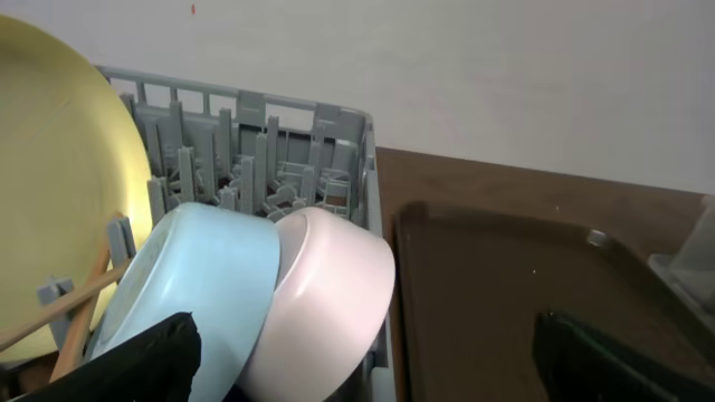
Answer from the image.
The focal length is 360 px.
how much distance between gripper fingers and the round yellow plate located at (73, 155)
Use centimeters. Roughly is fine. Number only. -> 26
how far left or right do the fingers have to go to be in line with the white bowl located at (336, 275)
Use centimeters. Roughly is fine. Number only. Positive means right. -> -1
Camera-to-white bowl located at (336, 275) range in centimeters? Roughly is fine. Number only. -> 18
